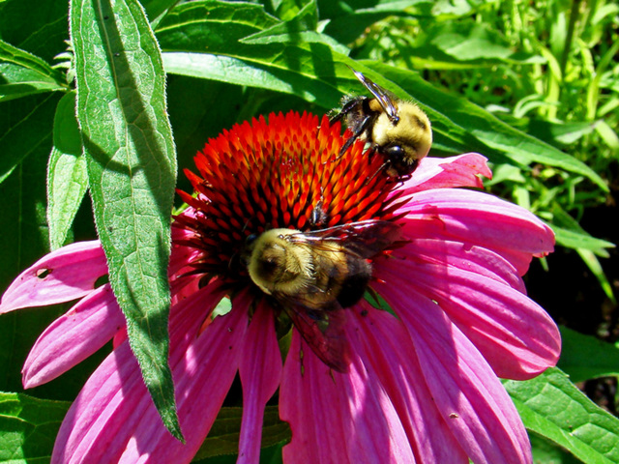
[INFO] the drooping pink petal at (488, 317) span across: 1.0cm
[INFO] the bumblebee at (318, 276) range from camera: 13.4cm
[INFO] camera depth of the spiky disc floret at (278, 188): 14.2cm
